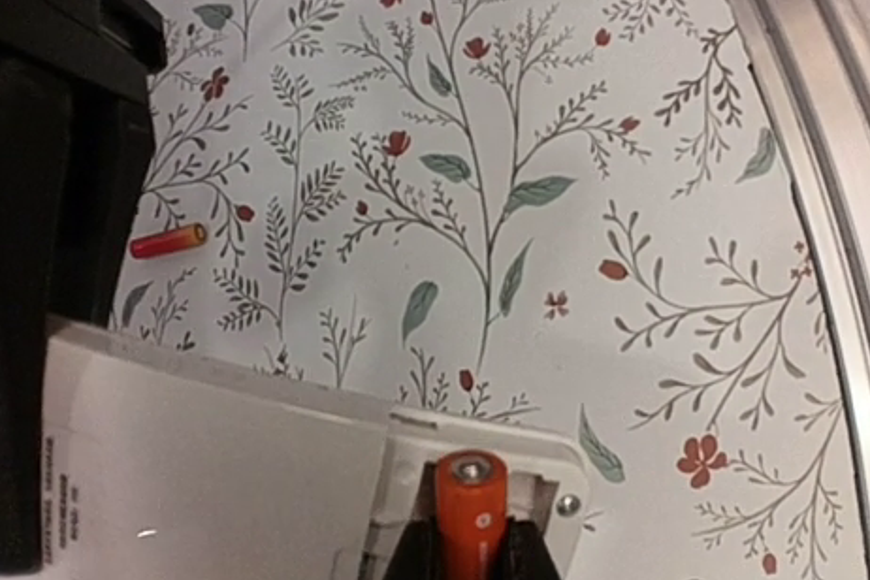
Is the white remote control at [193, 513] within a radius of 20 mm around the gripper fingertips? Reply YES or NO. NO
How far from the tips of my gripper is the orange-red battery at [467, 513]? around 0.017 m
